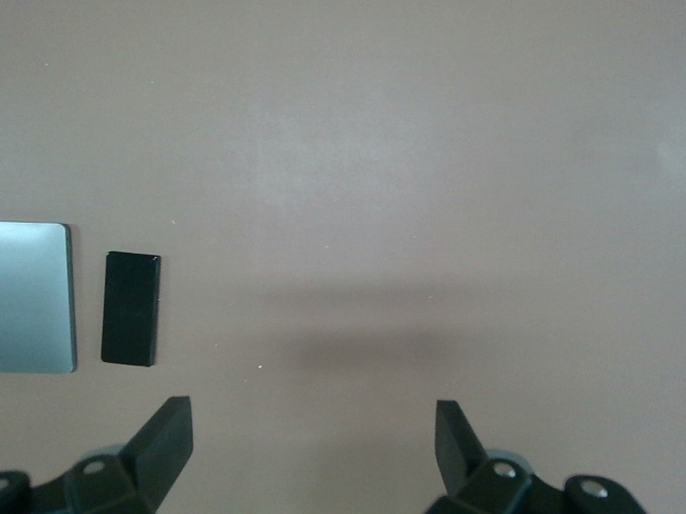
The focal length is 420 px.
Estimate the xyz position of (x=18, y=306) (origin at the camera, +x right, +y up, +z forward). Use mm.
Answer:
(-455, -67, 571)

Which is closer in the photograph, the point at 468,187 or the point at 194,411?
the point at 468,187

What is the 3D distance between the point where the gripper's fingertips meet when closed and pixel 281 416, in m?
0.469

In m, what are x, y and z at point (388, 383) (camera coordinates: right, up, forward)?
(0.061, -0.178, 0.589)

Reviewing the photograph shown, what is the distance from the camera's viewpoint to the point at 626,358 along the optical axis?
584mm

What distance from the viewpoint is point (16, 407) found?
59.4 cm

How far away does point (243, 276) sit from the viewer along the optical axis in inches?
22.54

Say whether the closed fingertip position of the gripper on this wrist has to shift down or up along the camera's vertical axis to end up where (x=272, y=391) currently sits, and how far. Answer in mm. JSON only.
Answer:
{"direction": "down", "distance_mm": 130}

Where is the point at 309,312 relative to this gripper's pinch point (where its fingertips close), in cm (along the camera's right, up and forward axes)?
(-4.0, -1.5, 41.4)

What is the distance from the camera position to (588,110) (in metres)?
0.546

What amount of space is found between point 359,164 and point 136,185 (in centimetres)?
30.3

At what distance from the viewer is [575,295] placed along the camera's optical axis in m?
0.574

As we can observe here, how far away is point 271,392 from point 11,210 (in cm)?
43.7

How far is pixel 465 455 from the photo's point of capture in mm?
114

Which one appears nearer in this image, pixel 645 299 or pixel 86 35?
pixel 86 35

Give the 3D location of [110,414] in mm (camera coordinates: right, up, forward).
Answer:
(-340, -227, 596)

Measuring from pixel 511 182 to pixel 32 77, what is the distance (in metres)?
0.651

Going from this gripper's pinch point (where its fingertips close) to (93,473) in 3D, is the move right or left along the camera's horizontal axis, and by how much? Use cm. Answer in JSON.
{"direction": "left", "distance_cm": 5.3}

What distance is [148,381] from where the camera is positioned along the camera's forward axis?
1.937 ft

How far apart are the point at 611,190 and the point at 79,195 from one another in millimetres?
723

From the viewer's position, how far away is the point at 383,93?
544 millimetres

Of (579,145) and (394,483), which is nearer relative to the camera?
(579,145)

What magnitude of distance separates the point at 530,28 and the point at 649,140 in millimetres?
220

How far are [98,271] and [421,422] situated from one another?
19.86 inches

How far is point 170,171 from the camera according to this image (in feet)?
1.825
